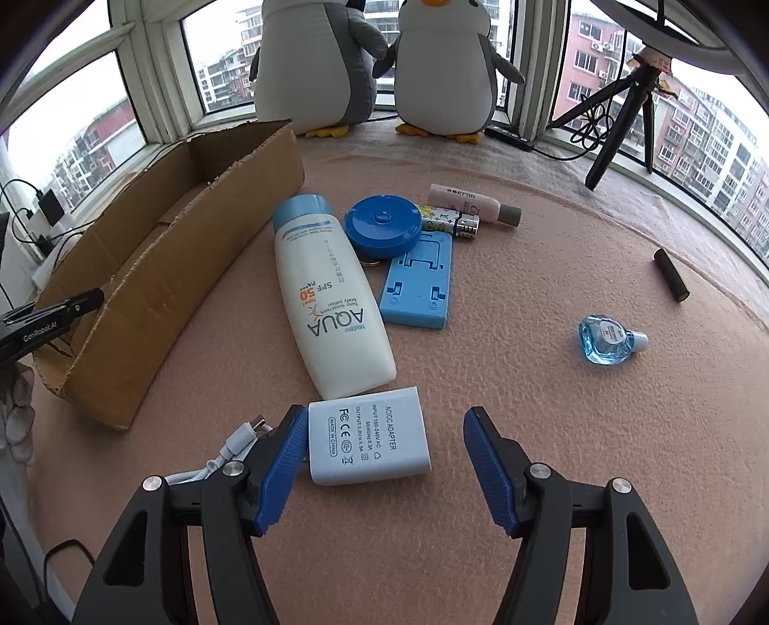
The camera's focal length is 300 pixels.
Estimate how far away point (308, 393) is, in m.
0.144
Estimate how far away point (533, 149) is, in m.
0.293
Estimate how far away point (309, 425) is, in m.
0.113
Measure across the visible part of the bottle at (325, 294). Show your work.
Real size ≈ 4.5 cm
Edges: (285, 308), (367, 281)
Size in the image = √((367 − 285)² + (308 − 281)²) = 86 px
